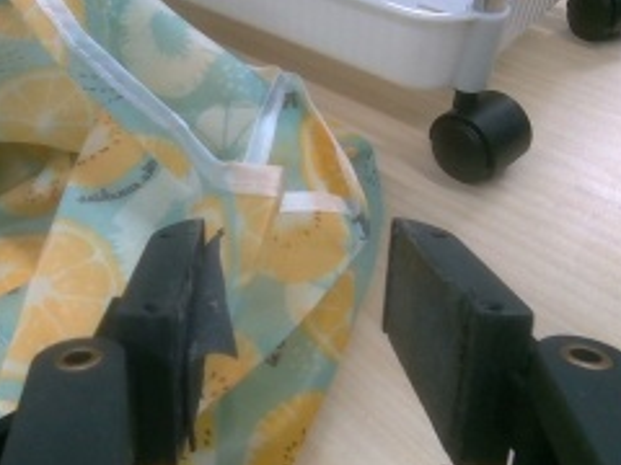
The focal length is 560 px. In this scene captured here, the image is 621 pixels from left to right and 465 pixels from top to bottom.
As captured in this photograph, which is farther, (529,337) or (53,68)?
(53,68)

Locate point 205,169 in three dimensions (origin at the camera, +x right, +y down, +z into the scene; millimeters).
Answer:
(-27, -16, 142)

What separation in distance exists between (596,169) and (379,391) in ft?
0.512

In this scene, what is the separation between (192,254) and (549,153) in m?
0.236

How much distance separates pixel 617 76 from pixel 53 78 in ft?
0.952

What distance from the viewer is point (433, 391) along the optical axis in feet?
0.283

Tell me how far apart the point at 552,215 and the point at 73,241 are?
0.643ft

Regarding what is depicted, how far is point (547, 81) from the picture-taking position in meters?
0.322

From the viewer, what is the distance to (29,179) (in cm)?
23.0

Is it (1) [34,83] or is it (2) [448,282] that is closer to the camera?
(2) [448,282]

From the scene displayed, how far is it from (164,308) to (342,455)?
0.418 ft

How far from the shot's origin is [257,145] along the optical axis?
174 mm

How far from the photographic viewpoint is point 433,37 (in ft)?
0.748

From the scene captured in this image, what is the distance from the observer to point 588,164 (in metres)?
0.275

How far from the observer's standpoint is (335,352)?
0.591 feet

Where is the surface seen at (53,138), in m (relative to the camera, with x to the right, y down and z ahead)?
(-0.104, -0.038, 0.216)

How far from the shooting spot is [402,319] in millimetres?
99

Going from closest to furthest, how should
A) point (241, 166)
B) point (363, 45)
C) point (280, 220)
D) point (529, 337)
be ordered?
point (529, 337), point (241, 166), point (280, 220), point (363, 45)

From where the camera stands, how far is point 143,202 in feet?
0.576

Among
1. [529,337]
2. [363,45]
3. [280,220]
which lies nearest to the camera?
[529,337]

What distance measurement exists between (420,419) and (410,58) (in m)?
0.143

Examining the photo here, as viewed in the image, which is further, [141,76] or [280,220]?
[141,76]

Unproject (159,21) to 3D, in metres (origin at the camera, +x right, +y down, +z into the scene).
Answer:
(-0.055, -0.076, 0.197)
